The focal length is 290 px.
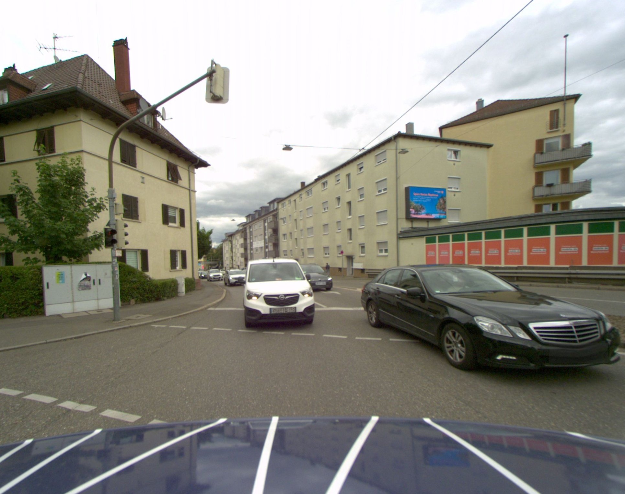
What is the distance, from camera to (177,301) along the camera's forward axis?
13.2 meters

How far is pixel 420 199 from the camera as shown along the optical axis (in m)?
27.1

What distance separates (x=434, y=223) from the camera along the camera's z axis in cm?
2849

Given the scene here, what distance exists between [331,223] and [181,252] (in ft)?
71.4

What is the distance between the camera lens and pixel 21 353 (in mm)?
5530

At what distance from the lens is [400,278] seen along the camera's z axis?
6141 mm

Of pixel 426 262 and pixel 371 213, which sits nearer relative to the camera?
pixel 426 262

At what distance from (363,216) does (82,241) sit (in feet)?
83.1

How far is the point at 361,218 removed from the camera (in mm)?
32344

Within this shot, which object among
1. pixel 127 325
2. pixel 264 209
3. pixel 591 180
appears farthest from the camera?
pixel 264 209

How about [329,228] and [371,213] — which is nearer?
[371,213]

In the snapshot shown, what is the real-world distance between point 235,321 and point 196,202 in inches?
607

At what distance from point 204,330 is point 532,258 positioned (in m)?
18.3

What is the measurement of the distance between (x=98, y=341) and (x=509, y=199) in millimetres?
34519

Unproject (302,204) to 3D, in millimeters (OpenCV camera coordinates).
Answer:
(-1887, -6410, 45657)

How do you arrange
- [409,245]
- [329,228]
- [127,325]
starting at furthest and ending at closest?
[329,228]
[409,245]
[127,325]

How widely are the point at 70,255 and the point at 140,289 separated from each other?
109 inches

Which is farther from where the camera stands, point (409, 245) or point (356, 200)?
point (356, 200)

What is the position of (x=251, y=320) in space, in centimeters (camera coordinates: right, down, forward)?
(-145, 171, 667)

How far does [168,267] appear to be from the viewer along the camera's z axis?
17937 millimetres

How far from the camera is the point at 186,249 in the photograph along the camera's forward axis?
20.0 m

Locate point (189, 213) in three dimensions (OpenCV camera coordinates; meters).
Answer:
(-8.99, -2.41, 20.56)

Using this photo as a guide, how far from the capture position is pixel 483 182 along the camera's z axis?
31.2 m
